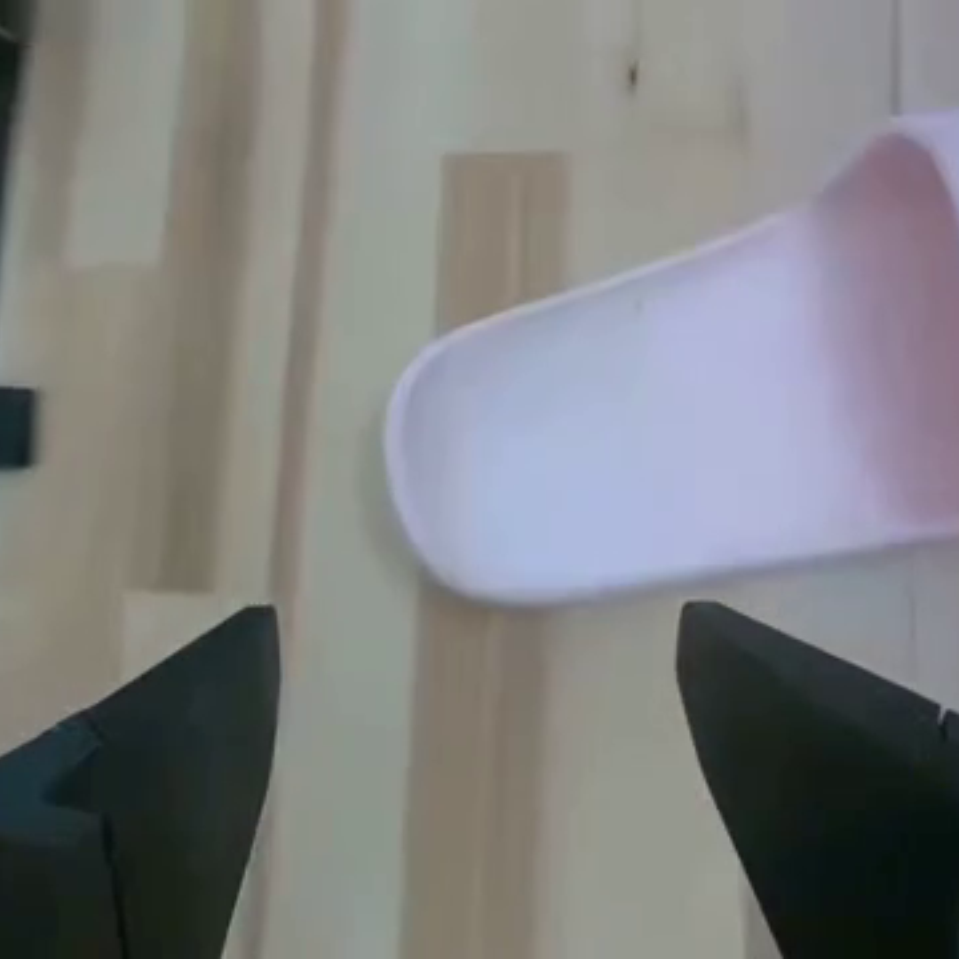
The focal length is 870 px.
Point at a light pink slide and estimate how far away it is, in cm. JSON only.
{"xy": [939, 360], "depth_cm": 19.3}
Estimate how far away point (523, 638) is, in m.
0.24
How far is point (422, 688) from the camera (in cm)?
24.2
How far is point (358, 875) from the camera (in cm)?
23.7
